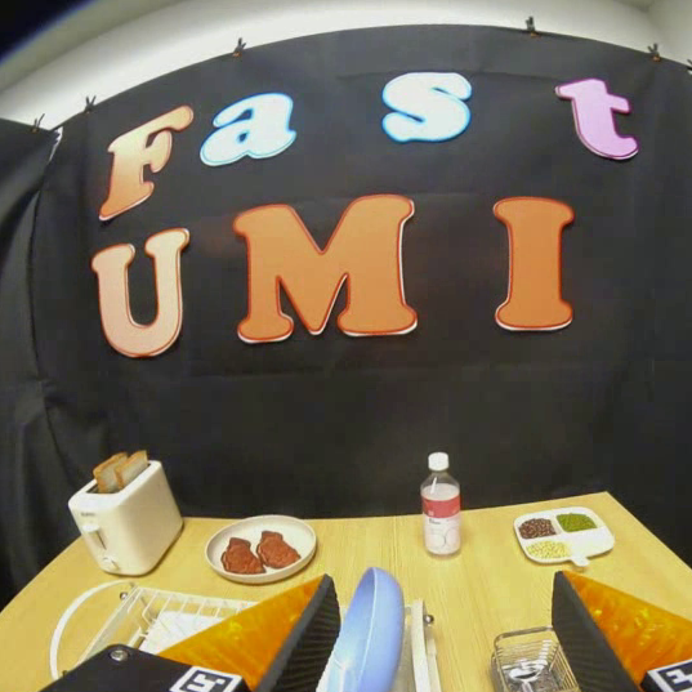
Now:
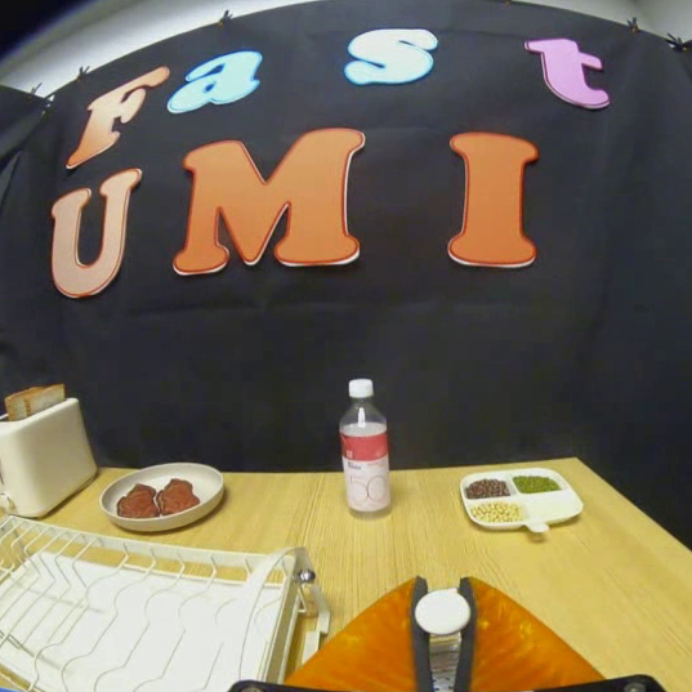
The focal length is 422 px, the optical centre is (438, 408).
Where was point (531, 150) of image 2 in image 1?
[568, 212]
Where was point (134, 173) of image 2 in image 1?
[180, 233]
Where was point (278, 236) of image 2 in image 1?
[340, 307]
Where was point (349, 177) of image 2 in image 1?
[402, 247]
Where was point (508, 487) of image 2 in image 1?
[553, 526]
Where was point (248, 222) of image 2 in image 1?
[308, 292]
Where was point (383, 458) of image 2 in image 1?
[457, 513]
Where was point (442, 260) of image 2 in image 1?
[490, 327]
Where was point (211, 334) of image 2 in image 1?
[281, 395]
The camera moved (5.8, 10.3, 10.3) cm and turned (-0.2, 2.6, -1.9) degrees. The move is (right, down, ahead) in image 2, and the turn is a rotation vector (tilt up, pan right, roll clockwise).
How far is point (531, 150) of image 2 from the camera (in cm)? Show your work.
In image 1: (568, 212)
Lens distortion: too large to triangulate
Depth by eye: about 59.7 cm
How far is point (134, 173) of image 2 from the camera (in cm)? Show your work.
In image 1: (180, 233)
Lens distortion: too large to triangulate
Depth by eye: about 52.5 cm
